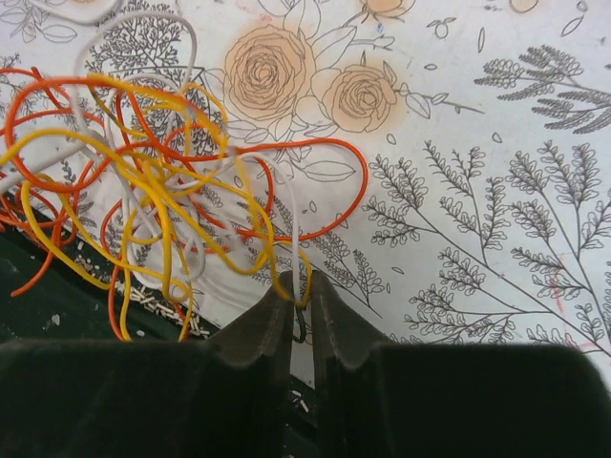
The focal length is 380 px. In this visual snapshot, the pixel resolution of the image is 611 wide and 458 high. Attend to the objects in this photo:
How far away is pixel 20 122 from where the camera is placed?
7.37 inches

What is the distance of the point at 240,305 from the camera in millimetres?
104

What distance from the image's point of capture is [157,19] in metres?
0.17

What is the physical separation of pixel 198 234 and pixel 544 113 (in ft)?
0.46

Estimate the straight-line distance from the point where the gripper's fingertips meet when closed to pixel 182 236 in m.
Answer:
0.06

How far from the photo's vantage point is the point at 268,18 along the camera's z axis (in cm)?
15.4

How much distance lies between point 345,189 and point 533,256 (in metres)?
0.07

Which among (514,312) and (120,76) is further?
(120,76)

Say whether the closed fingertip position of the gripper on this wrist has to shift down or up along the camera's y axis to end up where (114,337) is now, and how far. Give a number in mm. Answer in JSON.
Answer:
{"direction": "down", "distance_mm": 33}

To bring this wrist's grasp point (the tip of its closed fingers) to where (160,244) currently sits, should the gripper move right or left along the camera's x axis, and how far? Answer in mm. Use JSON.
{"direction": "left", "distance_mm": 65}

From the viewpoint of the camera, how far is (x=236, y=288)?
0.16 metres

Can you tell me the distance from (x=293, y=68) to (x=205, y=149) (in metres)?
0.05

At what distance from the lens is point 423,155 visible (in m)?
0.14

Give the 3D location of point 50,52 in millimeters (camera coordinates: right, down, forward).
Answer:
(-126, -89, 183)

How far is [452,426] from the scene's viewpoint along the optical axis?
38mm

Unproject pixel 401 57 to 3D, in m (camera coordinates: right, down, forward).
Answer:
(0.036, -0.067, 0.142)

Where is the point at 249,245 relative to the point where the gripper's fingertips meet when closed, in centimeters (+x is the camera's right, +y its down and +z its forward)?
(-2.3, -1.4, 1.1)

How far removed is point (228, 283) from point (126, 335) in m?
0.06

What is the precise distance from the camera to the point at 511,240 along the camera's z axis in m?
0.14

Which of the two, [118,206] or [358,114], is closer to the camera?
[358,114]

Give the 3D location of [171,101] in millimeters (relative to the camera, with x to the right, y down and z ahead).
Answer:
(-59, -58, 163)

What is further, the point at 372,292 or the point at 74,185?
the point at 74,185

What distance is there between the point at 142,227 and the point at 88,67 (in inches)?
3.23

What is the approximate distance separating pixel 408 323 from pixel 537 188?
2.68 inches

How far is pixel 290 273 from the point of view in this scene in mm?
152
